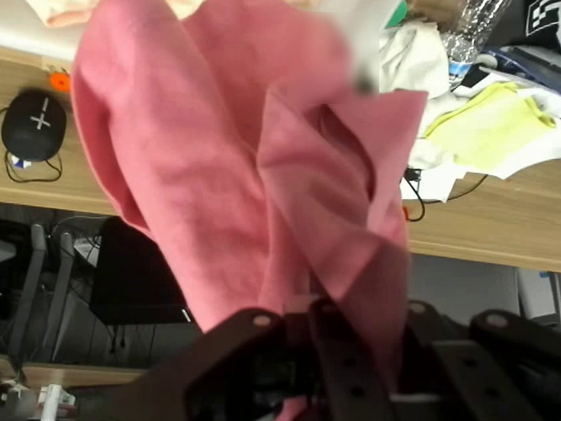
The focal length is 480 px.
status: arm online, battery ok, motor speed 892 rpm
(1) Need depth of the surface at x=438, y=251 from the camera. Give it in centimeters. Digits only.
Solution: 134.5
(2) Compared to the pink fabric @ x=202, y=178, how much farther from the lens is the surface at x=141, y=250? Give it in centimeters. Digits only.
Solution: 222.8
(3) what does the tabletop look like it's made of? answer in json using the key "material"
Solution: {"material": "wood"}
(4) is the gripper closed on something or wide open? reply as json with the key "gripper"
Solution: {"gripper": "closed"}
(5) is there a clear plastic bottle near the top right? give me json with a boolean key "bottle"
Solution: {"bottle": true}
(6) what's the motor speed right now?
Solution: 892 rpm
